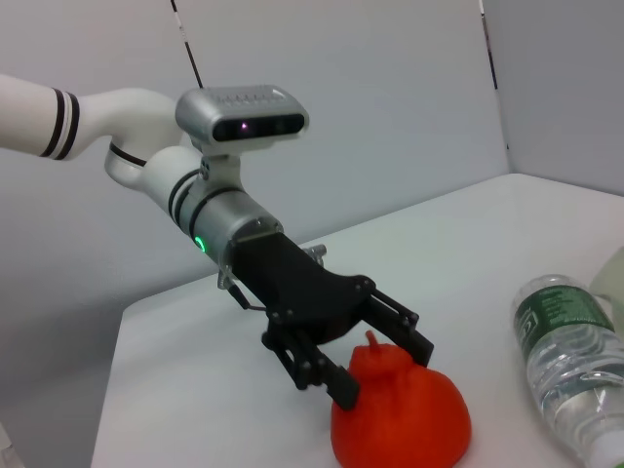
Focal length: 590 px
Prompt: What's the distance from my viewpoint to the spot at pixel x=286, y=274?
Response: Maybe 382 mm.

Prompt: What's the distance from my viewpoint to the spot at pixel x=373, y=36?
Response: Maybe 812 mm.

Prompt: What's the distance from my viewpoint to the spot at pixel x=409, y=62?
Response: Maybe 832 mm.

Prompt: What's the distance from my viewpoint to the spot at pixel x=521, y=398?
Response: Maybe 396 mm.

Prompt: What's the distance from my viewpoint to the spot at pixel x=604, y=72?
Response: Maybe 652 mm.

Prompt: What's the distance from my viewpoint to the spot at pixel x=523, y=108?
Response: Maybe 821 mm.

